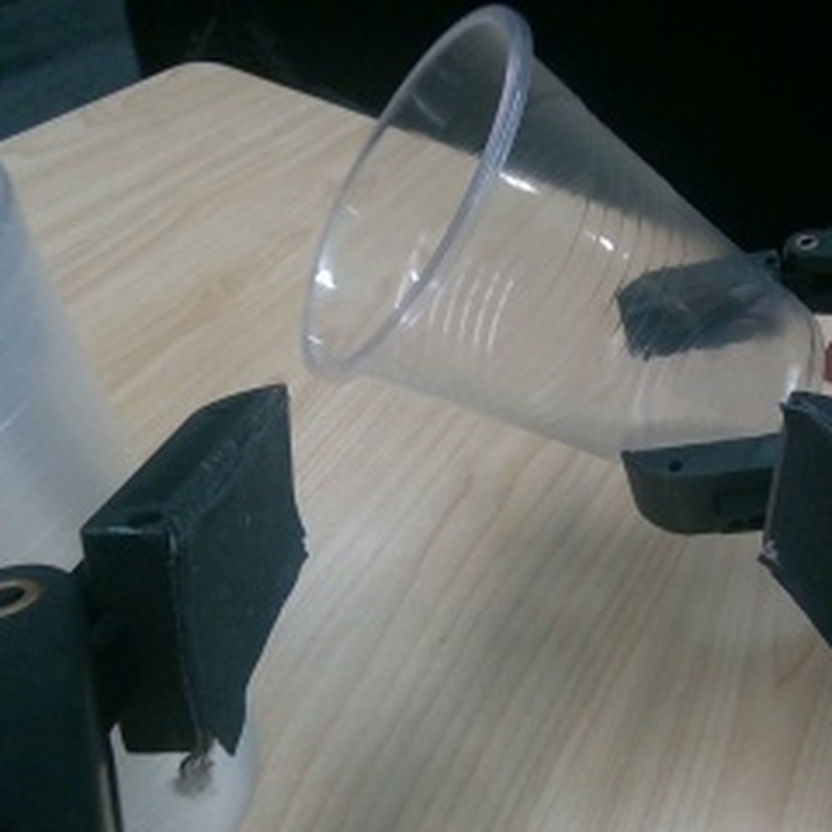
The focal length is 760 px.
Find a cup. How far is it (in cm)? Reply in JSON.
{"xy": [511, 261], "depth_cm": 11.9}
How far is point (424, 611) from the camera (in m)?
0.254
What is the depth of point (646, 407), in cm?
14.7
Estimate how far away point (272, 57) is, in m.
1.334
